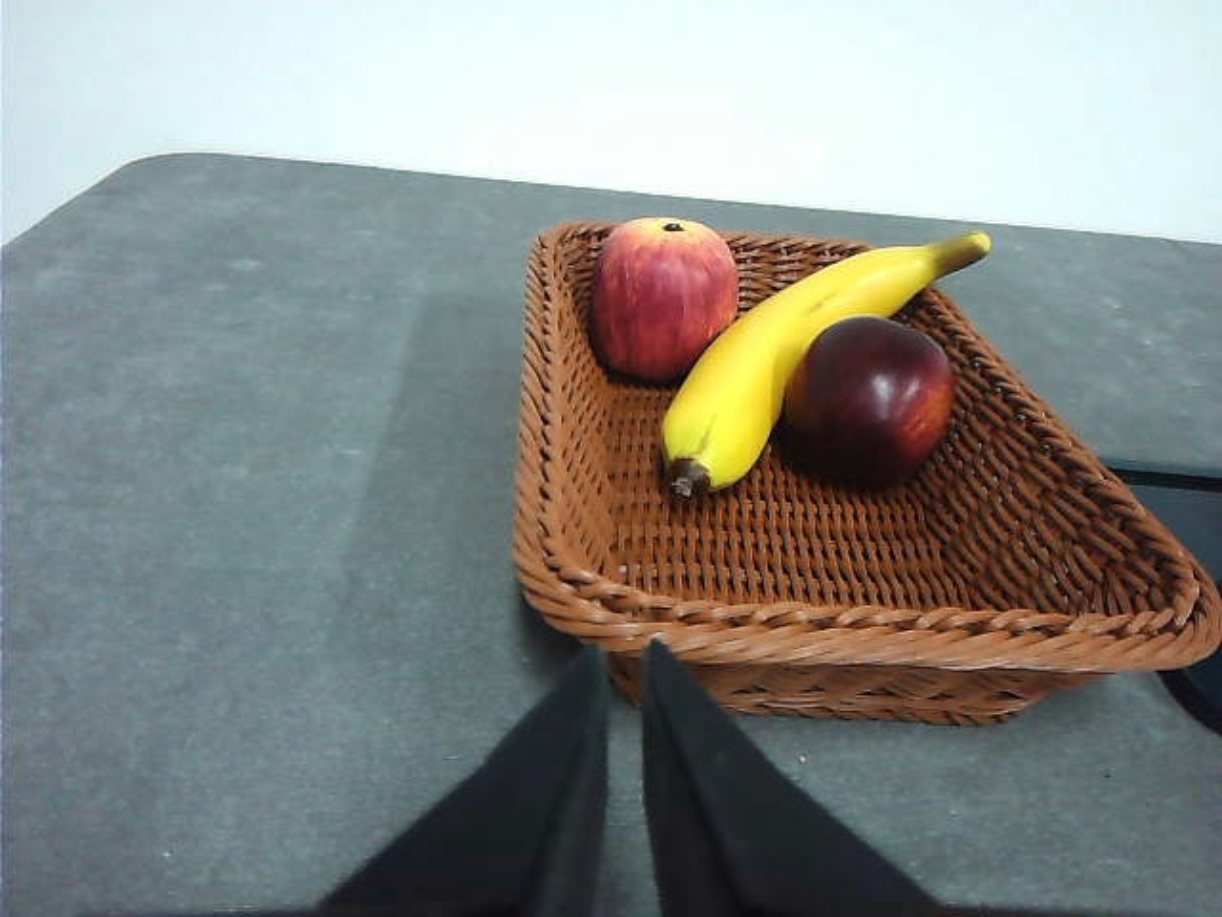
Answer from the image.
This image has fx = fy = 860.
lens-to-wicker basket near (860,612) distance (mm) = 217
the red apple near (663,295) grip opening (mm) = 68
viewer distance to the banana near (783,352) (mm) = 369
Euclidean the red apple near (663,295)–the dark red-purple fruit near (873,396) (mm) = 105
